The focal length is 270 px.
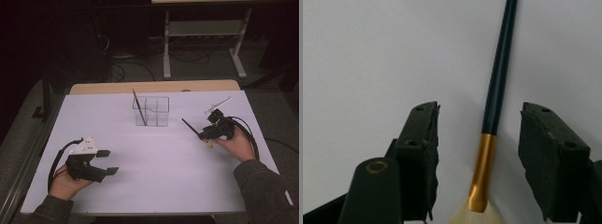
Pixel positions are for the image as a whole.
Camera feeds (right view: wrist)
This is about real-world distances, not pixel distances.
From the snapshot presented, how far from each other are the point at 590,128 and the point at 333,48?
0.479 feet

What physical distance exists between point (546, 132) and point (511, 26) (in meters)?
0.083

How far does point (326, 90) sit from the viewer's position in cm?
15.0

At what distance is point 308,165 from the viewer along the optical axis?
0.141 meters

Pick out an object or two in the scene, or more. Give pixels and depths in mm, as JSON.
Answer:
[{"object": "makeup brush", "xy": [498, 85], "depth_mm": 135}]

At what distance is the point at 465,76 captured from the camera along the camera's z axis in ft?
0.461

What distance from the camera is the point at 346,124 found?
0.143m

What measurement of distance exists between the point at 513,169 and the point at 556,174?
5.6 cm

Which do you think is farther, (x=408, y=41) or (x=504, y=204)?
(x=408, y=41)

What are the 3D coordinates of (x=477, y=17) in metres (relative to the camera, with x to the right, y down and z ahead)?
(0.014, -0.053, 0.148)

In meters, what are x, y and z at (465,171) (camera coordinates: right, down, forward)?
(0.006, 0.028, 0.129)

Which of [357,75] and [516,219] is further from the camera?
[357,75]

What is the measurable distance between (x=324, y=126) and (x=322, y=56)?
0.141 feet

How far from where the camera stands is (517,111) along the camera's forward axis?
133mm

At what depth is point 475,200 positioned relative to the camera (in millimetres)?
123

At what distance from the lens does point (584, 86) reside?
131 millimetres

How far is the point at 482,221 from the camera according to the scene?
121 mm
